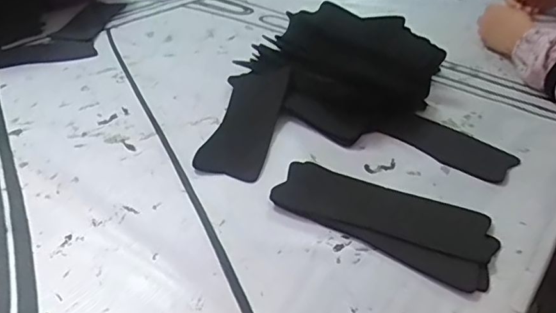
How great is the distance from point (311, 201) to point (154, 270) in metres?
0.156

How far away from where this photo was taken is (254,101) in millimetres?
602

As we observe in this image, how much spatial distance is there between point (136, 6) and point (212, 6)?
0.148 metres

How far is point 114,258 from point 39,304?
6.3cm

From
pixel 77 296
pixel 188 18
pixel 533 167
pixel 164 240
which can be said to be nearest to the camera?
pixel 77 296

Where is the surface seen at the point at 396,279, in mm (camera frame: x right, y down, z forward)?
(95, 98, 389)

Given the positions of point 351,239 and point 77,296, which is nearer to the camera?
point 77,296

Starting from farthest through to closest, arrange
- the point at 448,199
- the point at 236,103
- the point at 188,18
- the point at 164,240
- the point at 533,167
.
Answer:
the point at 188,18, the point at 236,103, the point at 533,167, the point at 448,199, the point at 164,240

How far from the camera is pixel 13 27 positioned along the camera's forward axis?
2.513ft

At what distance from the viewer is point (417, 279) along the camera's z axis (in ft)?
1.268

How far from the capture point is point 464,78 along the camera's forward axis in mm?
723

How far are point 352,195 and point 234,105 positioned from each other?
0.689 feet

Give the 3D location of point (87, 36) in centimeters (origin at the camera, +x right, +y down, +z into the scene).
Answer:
(-31.2, -19.7, 79.0)

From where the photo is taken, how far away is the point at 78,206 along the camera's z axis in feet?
1.453

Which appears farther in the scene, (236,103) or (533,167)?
(236,103)

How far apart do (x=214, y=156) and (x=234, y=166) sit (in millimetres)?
25

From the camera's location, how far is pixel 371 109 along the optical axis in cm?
56.4

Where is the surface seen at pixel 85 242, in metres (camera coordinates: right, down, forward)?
(-0.162, 0.072, 0.408)

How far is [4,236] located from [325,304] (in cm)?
27.5

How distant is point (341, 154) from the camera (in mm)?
534

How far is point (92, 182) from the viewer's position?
1.546 feet

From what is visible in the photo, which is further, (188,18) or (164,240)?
(188,18)

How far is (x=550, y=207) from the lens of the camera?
0.465m
